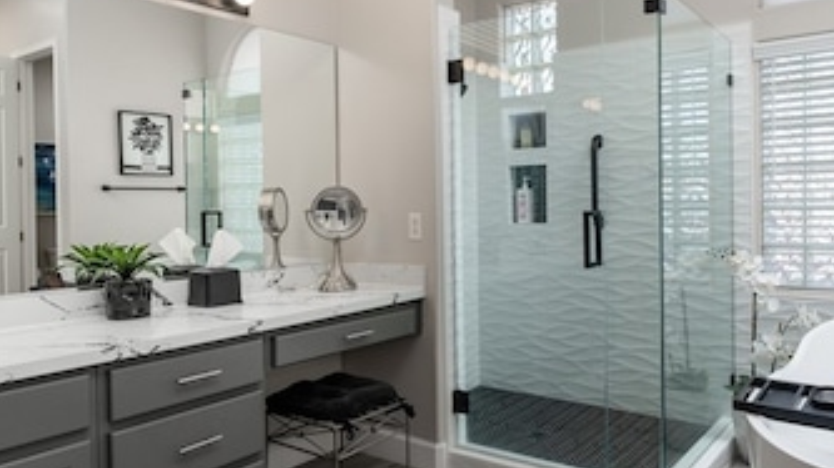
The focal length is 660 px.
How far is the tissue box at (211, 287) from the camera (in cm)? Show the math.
Edges: (187, 287), (242, 287)
Physical size ≈ 22.1 cm
Apparent size = 242 - 187 = 55 px
Distance from the camera = focal length × physical size / apparent size = 660 × 22.1 / 55 = 265.2 cm
